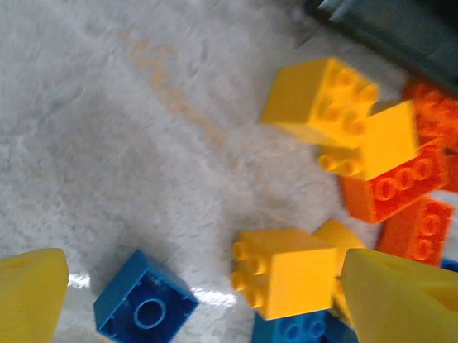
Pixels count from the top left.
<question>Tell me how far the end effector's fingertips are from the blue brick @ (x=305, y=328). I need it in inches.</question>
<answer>4.4 inches</answer>
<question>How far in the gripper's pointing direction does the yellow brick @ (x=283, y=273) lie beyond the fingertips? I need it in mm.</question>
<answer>40 millimeters</answer>
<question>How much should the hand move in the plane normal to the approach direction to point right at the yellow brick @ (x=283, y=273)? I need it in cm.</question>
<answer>Right: 3.6 centimeters, down: 4.5 centimeters</answer>
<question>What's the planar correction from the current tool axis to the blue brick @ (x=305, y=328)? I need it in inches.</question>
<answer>Right: 2.1 inches, down: 3.5 inches</answer>
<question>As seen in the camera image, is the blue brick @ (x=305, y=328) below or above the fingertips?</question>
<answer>Below</answer>
